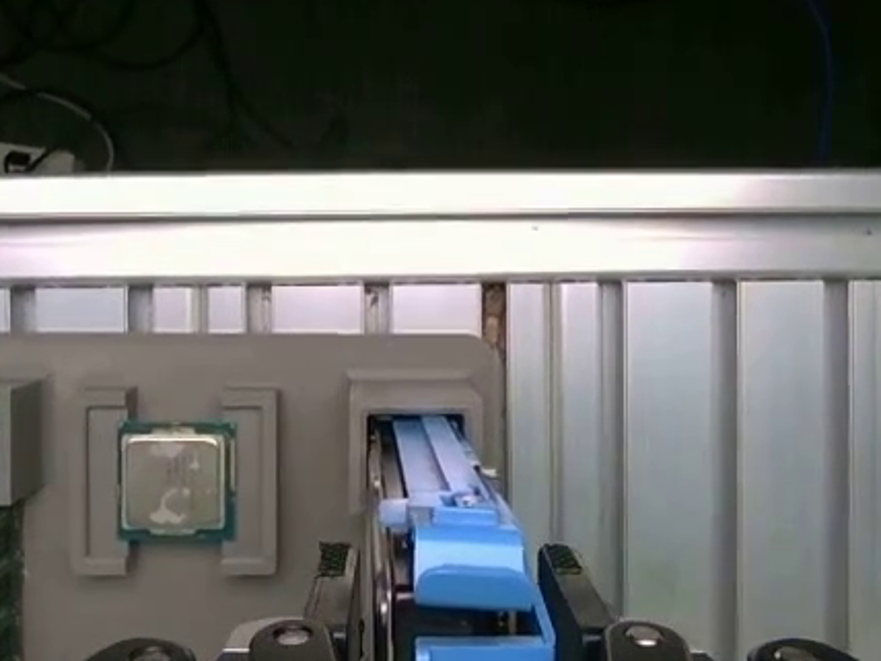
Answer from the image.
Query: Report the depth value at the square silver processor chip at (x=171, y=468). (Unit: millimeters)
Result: Around 253 mm
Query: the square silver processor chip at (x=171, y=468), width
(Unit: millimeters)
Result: Around 33 mm
